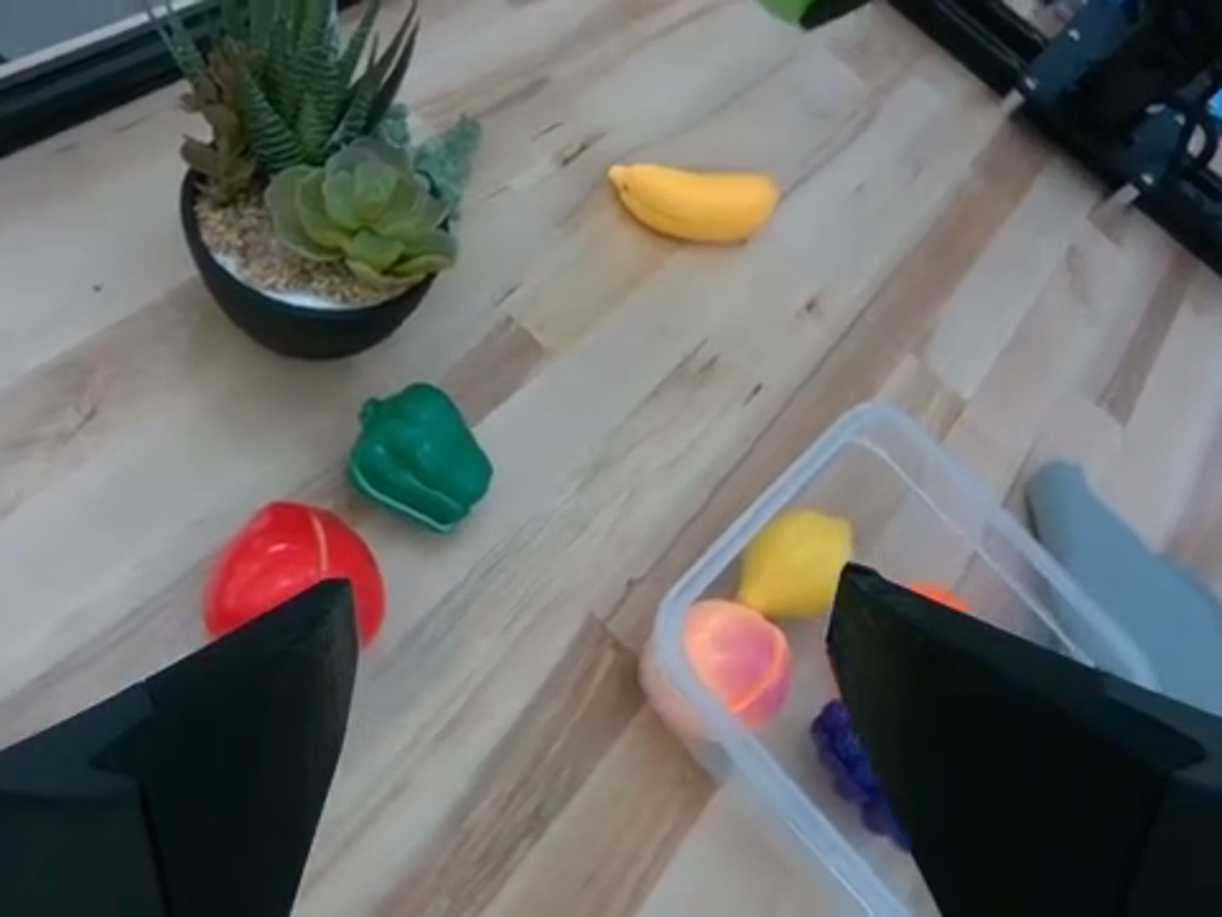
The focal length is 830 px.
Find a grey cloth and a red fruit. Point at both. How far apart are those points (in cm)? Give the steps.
Grey cloth: pixel (1157, 602), depth ≈ 41.0 cm
Red fruit: pixel (296, 548), depth ≈ 27.0 cm
Difference in the image plane ≈ 39.7 cm
Depth difference = 41.0 - 27.0 = 14.0 cm
Straight-line distance = √(difference in the image plane² + depth difference²) = √(39.7² + 14.0²) = 42.1 cm
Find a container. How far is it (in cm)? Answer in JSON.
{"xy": [879, 447], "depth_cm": 35.9}
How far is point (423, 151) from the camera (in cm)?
33.9
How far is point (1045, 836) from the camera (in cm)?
6.8
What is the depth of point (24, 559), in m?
0.289
